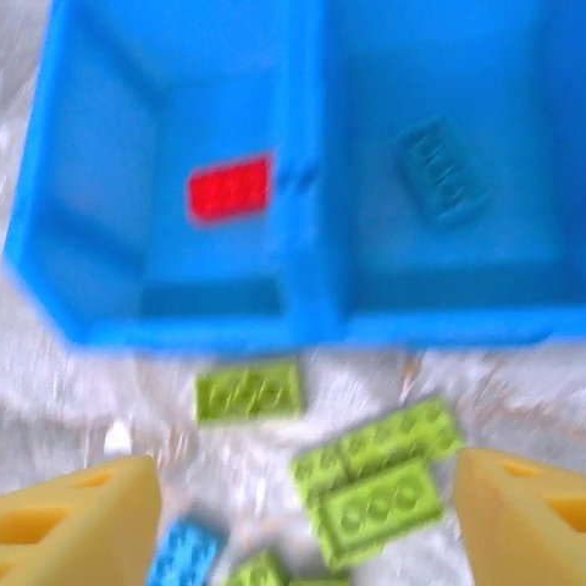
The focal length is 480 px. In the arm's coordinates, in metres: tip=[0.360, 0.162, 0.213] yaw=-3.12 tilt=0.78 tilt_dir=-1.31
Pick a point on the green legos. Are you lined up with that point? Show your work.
Green legos: pixel (379, 469)
Where the gripper would land if it went straight down: (381, 454)
Error right in the image ≈ -0.002 m
Error up in the image ≈ -0.008 m
Image right, in the arm's axes = (cos(yaw), sin(yaw)) = (cos(-3.12), sin(-3.12)) = (-1.000, -0.022)
Image up, in the arm's axes = (-sin(yaw), cos(yaw)) = (0.022, -1.000)
Move = error right × image right + error up × image up = -0.002 × (-1.000, -0.022) + (-0.008) × (0.022, -1.000) = (0.002, 0.008) m
New position = tip + move = (0.360, 0.162) + (0.002, 0.008) = (0.362, 0.170) m
Distance to move = √(0.002² + 0.008²) = 0.008 m
Lined up (within 0.02 m)? 0.008 < 0.02, so yes
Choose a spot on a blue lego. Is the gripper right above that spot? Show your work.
Blue lego: pixel (442, 169)
Where the gripper would land if it went straight down: (381, 454)
Error right in the image ≈ 0.051 m
Error up in the image ≈ 0.166 m
Image right, in the arm's axes = (cos(yaw), sin(yaw)) = (cos(-3.12), sin(-3.12)) = (-1.000, -0.022)
Image up, in the arm's axes = (-sin(yaw), cos(yaw)) = (0.022, -1.000)
Move = error right × image right + error up × image up = 0.051 × (-1.000, -0.022) + 0.166 × (0.022, -1.000) = (-0.047, -0.167) m
New position = tip + move = (0.360, 0.162) + (-0.047, -0.167) = (0.313, -0.005) m
Distance to move = √((-0.047)² + (-0.167)²) = 0.173 m
Lined up (within 0.02 m)? 0.173 ≥ 0.02, so no
